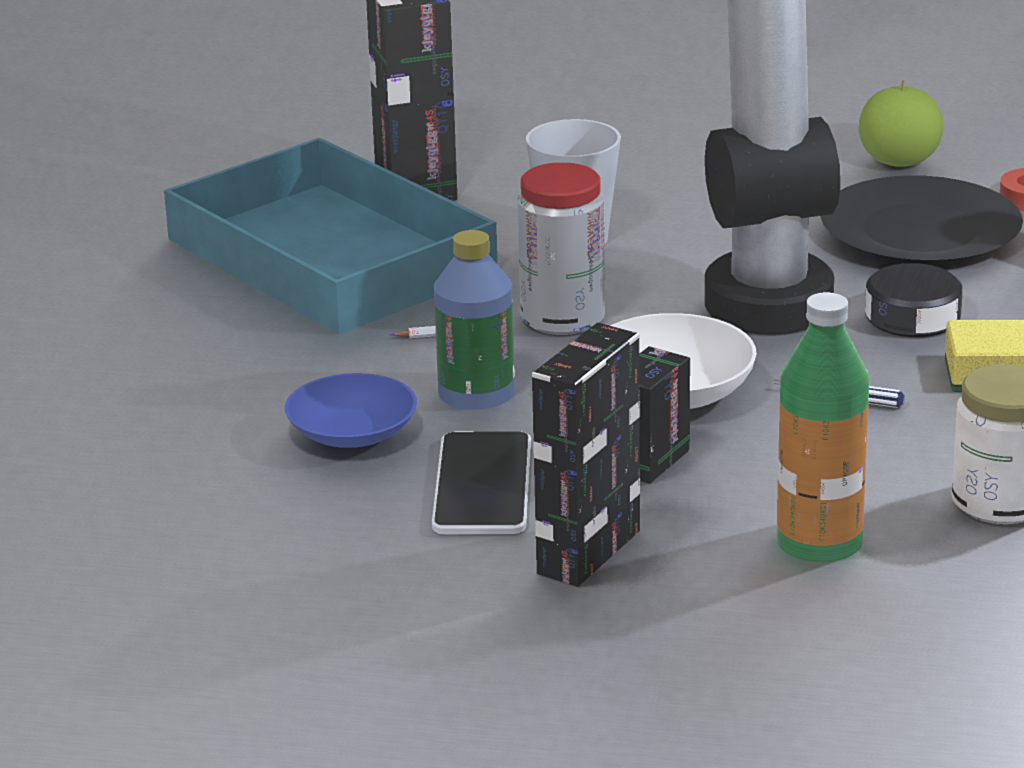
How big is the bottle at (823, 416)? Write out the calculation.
Real size: about 21.2 cm
Opposite edges: (819, 561), (827, 293)
Size in the image = sqrt((827 - 819)^2 + (561 - 293)^2) = 268 px
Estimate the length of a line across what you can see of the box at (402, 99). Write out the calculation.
Real size: about 8.3 cm
Opposite edges: (372, 101), (453, 98)
Size in the image = sqrt((453 - 372)^2 + (101 - 98)^2) = 81 px
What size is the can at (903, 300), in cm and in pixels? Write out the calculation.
Real size: about 8.4 cm
Opposite edges: (865, 300), (961, 300)
Size in the image = 961 - 865 = 96 px
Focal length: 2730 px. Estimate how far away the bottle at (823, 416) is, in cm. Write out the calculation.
Distance from the camera = focal length * real size / size in the image = 2730 * 21.2 / 268 = 216.0 cm
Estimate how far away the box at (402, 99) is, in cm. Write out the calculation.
Distance from the camera = focal length * real size / size in the image = 2730 * 8.3 / 81 = 279.7 cm
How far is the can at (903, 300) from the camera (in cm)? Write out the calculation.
Distance from the camera = focal length * real size / size in the image = 2730 * 8.4 / 96 = 238.9 cm
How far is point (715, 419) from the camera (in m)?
2.280
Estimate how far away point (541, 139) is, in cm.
257.6
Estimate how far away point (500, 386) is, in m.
2.303
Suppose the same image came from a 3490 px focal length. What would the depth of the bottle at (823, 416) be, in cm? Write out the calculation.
Distance from the camera = focal length * real size / size in the image = 3490 * 21.2 / 268 = 276.1 cm
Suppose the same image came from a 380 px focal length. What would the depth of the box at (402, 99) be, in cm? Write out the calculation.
Distance from the camera = focal length * real size / size in the image = 380 * 8.3 / 81 = 38.9 cm
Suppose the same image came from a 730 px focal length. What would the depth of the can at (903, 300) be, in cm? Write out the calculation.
Distance from the camera = focal length * real size / size in the image = 730 * 8.4 / 96 = 63.9 cm
